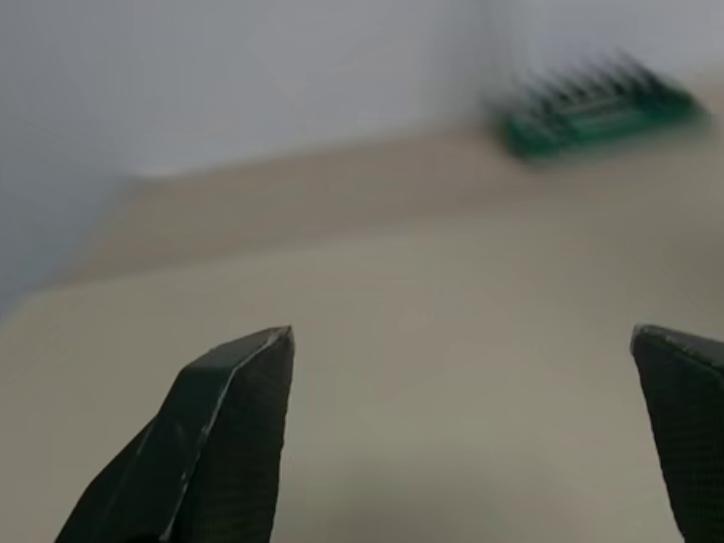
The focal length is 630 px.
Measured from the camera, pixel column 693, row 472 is 78 mm away.
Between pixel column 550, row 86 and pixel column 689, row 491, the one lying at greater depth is pixel column 550, row 86.
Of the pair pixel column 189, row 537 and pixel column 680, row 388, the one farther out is pixel column 680, row 388.
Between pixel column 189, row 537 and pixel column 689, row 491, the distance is 63 mm.
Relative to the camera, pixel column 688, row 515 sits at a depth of 80 mm.
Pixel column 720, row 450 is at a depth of 71 mm.
